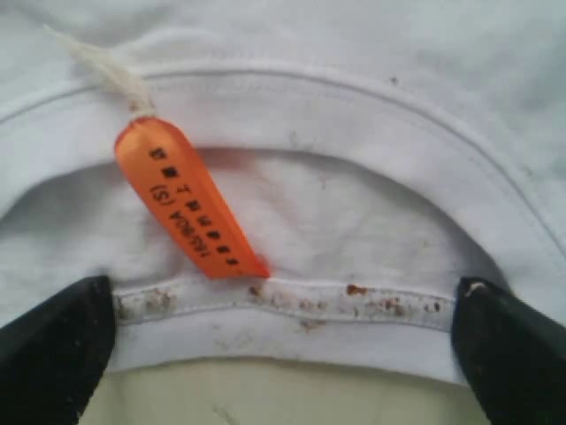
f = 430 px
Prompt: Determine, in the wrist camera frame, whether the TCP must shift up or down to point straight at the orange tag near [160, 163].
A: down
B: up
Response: B: up

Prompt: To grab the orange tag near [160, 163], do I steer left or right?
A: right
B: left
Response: B: left

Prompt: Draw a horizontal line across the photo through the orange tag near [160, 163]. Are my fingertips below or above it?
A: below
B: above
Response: A: below

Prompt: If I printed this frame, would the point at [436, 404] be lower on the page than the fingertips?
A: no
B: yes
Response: B: yes

